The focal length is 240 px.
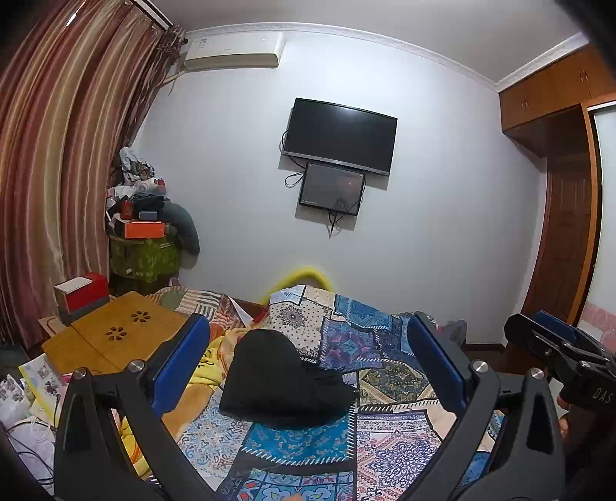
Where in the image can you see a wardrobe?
(558, 153)

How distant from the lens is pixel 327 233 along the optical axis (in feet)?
5.274

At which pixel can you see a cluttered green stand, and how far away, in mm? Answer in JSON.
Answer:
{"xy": [144, 254], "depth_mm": 1213}

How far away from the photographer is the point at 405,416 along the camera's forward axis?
15.23 inches

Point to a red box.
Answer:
(82,292)

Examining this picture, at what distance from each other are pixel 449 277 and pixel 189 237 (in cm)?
197.8

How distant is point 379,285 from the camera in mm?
1657

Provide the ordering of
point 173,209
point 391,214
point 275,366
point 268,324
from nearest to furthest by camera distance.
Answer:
point 275,366, point 268,324, point 173,209, point 391,214

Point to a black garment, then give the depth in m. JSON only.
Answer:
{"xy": [282, 379], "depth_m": 0.441}

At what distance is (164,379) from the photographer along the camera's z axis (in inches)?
2.69

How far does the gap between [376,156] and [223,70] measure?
4.557 ft

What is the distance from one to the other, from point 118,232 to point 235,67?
149.4 cm

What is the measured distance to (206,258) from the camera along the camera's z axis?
5.462 feet

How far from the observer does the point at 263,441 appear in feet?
1.086

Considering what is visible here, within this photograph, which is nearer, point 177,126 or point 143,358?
point 143,358

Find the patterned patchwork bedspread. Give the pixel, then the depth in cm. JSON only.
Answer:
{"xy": [308, 443], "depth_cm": 33.6}

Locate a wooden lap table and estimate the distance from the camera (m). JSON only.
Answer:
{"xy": [115, 340], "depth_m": 0.503}

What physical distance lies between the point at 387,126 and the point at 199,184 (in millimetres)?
1402

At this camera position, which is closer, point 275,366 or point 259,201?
point 275,366

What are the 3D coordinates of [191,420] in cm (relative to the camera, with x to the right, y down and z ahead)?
(-22.5, 32.8, 32.6)

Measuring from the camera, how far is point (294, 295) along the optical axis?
0.865m

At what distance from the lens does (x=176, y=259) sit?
5.144ft

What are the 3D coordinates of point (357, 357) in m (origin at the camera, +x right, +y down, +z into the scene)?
(0.139, 0.310, 0.621)
